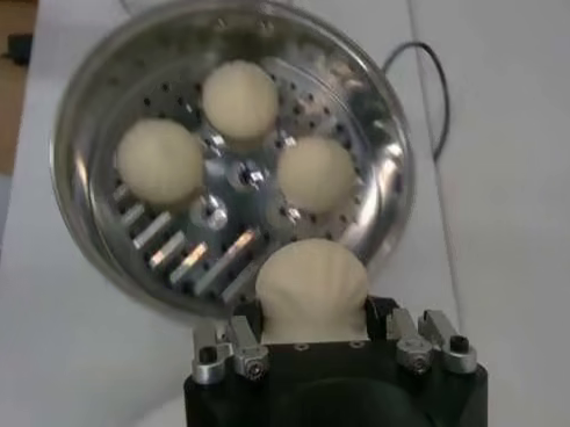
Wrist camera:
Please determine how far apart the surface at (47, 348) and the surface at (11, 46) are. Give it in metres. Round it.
1.30 m.
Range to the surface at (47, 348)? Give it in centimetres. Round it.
44 cm.
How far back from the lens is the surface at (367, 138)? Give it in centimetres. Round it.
39 cm.
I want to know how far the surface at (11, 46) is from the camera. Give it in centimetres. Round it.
131 cm.
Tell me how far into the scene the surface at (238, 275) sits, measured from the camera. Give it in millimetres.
361 mm.
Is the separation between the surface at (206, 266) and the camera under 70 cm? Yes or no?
Yes.
